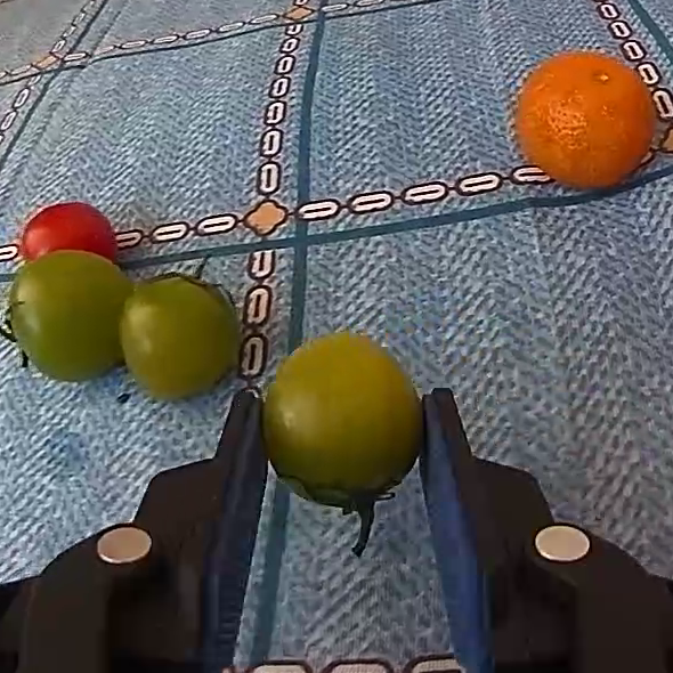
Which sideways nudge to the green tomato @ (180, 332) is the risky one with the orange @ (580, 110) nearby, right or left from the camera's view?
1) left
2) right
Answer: 2)
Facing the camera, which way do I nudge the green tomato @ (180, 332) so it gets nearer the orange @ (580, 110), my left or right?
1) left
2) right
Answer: 1)
